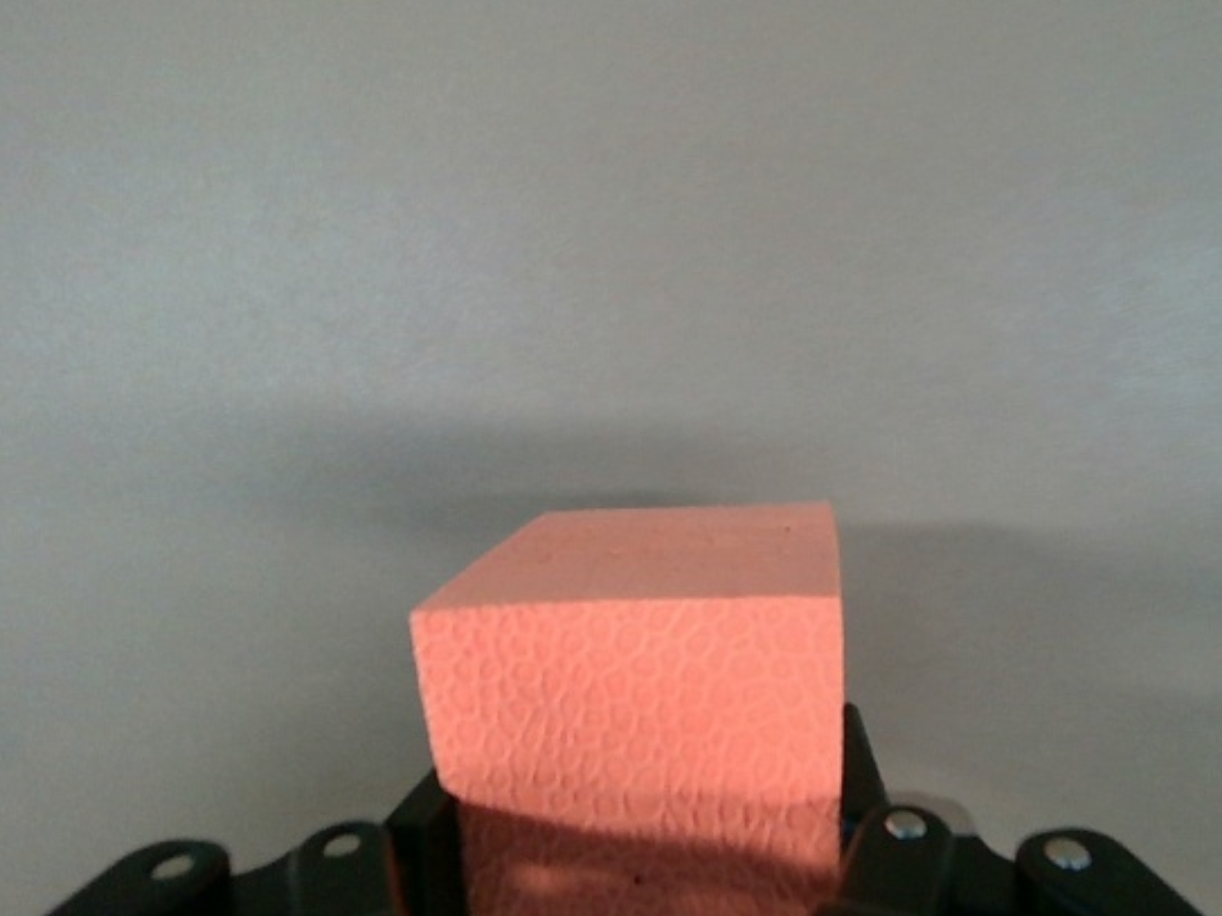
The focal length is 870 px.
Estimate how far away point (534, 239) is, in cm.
25.4
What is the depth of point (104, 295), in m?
0.276
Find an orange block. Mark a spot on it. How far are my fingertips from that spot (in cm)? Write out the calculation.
Where the fingertips would meet: pixel (665, 739), depth ≈ 16.4 cm
Orange block: pixel (631, 671), depth ≈ 11.5 cm
Forward = object depth − fingertip depth = 11.5 − 16.4 = -4.9 cm
Right of the fingertips ≈ -0.1 cm
Down from the fingertips ≈ -2.7 cm
Straight-line distance = √(forward² + right² + down²) = √((-4.9)² + (-0.1)² + (-2.7)²) = 5.6 cm
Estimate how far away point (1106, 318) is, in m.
0.232
